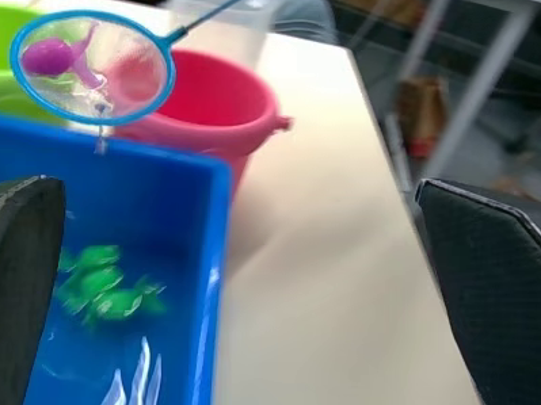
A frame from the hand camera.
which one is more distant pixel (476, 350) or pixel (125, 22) It's pixel (125, 22).
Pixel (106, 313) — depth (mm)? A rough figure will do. The camera is 229 mm from pixel (106, 313).
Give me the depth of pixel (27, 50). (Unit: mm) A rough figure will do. Depth: 237 mm.
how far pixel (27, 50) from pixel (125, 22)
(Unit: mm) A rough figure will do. roughly 47 mm
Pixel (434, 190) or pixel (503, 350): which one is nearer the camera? Pixel (503, 350) is nearer the lens.
